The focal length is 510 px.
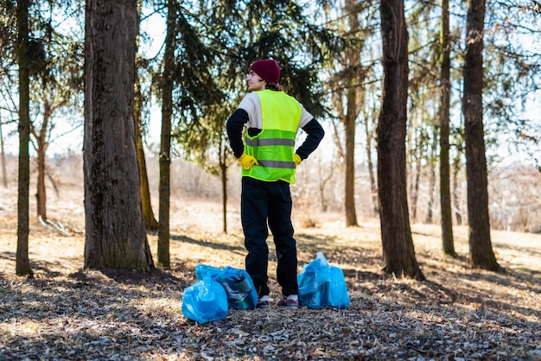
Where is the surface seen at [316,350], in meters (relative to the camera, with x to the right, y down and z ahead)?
(0.32, 1.17, 3.52)

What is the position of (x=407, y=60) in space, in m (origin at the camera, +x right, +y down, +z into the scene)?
(2.33, -2.03, 8.70)

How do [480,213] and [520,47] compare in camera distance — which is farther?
[480,213]

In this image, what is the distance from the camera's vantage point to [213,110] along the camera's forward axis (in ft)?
36.7

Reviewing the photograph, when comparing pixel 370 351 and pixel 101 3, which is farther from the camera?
pixel 101 3

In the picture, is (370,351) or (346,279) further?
(346,279)

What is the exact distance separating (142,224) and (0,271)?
229cm

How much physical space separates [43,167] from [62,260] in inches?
280

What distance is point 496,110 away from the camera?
36.0ft

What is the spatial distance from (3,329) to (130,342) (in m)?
1.05

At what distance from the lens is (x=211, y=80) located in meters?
9.51

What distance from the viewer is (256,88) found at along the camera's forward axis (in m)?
4.63

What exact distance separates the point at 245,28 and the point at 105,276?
19.4 ft

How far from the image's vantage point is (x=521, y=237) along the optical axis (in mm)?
18922

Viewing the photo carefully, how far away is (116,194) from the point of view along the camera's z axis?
6840 mm

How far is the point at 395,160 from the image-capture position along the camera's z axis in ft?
28.3

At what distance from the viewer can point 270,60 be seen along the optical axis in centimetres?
461

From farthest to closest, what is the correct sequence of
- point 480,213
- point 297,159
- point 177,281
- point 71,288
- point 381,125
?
point 480,213
point 381,125
point 177,281
point 71,288
point 297,159

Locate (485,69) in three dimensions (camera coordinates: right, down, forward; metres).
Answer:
(5.27, -2.73, 12.55)

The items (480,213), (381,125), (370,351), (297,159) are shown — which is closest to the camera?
(370,351)

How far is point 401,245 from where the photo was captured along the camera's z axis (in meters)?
8.84

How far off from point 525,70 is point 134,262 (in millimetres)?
7699

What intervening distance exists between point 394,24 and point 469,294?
4.72 meters
